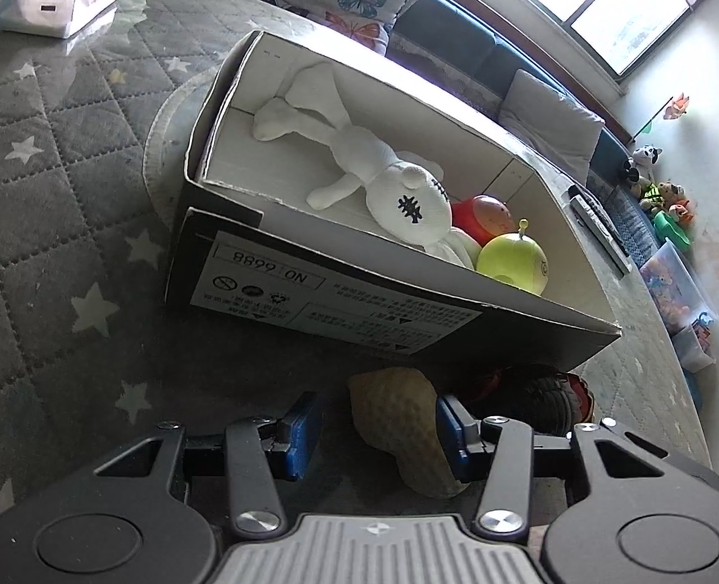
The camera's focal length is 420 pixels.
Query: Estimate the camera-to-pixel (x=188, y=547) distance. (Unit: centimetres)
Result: 5.1
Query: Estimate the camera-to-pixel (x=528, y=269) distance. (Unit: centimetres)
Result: 24.1
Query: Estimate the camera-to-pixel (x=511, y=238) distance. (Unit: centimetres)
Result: 25.2
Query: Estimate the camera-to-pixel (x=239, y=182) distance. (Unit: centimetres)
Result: 23.7
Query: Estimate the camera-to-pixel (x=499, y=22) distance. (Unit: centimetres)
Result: 183.3
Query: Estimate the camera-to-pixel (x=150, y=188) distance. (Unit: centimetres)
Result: 20.7
